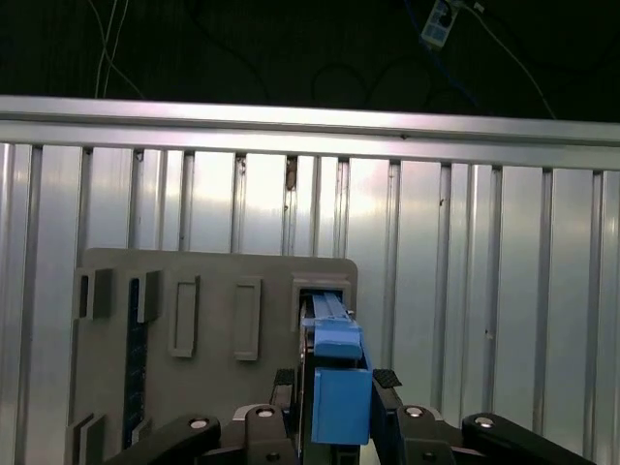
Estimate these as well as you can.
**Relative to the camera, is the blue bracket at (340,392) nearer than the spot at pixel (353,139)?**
yes

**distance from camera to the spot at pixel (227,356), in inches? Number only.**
11.2

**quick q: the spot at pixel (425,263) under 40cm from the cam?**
yes

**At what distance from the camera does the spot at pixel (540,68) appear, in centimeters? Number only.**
114.1

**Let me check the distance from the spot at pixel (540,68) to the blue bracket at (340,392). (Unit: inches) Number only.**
52.9

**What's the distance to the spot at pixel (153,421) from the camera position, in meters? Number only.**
0.283

